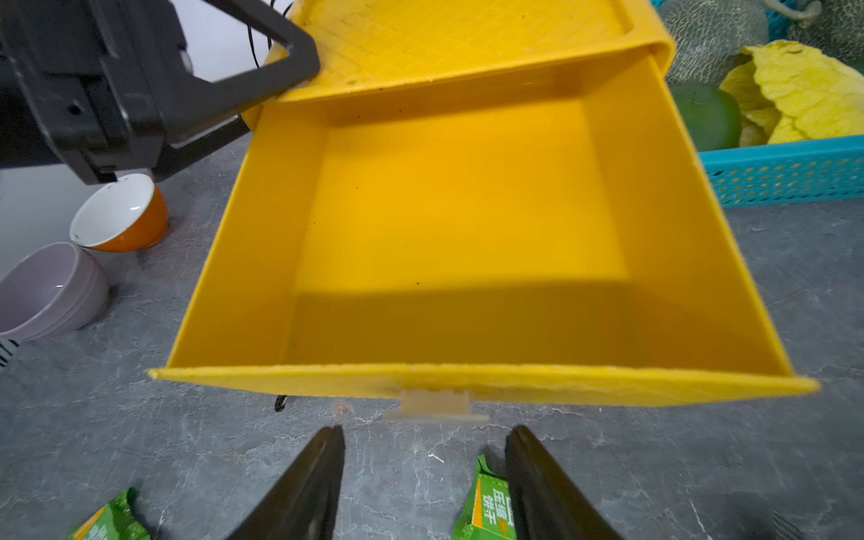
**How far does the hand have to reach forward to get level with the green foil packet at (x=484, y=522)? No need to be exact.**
Approx. 2 in.

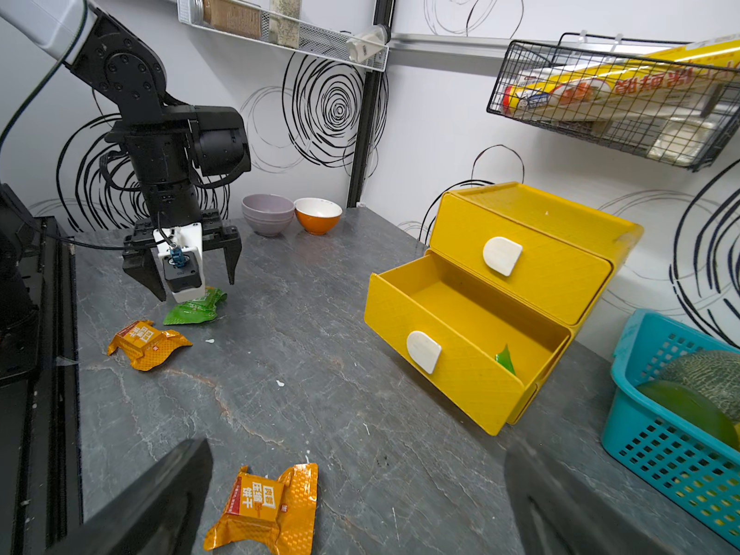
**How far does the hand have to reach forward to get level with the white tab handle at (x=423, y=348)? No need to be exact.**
Approx. 7 in.

